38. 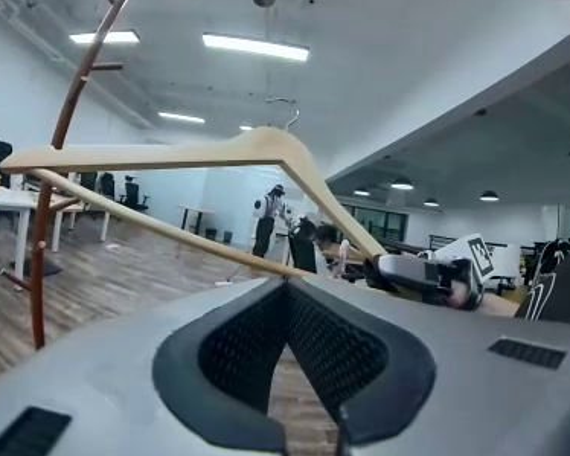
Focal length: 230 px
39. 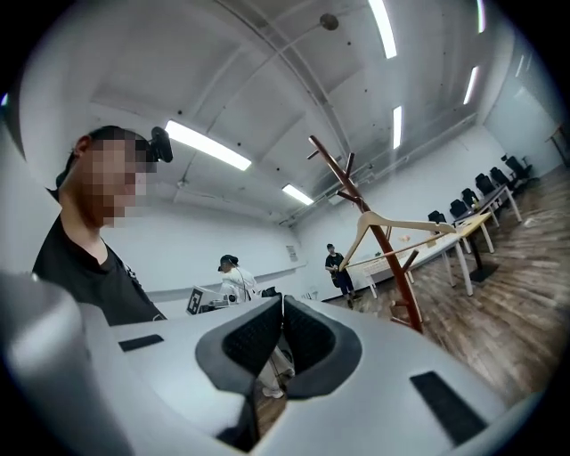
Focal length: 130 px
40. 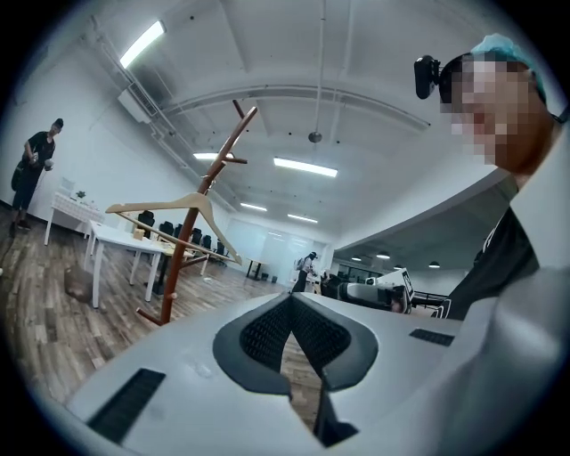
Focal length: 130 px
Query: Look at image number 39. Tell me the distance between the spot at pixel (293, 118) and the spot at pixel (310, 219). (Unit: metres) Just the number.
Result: 3.3
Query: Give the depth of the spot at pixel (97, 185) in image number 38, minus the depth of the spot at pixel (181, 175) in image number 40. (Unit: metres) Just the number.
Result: 0.9
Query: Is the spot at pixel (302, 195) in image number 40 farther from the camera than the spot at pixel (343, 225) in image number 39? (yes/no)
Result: Yes.
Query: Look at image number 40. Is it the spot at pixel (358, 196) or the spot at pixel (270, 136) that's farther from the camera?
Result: spot at pixel (358, 196)
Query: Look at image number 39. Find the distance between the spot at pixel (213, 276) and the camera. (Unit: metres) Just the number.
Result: 2.1
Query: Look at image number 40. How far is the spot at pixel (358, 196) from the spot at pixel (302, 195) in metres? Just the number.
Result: 2.0
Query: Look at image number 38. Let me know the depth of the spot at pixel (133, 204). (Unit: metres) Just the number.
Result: 5.1
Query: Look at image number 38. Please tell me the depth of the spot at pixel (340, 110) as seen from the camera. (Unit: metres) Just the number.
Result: 4.7
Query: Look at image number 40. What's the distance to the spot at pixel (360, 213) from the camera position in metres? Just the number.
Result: 3.8
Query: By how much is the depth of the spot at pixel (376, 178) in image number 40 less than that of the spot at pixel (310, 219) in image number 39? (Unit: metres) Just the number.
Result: 1.7
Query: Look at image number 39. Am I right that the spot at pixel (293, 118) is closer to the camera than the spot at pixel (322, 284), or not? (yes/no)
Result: Yes.
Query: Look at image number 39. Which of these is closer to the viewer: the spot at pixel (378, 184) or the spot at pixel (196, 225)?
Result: spot at pixel (196, 225)
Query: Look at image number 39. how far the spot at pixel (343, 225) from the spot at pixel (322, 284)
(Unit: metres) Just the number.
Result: 2.1
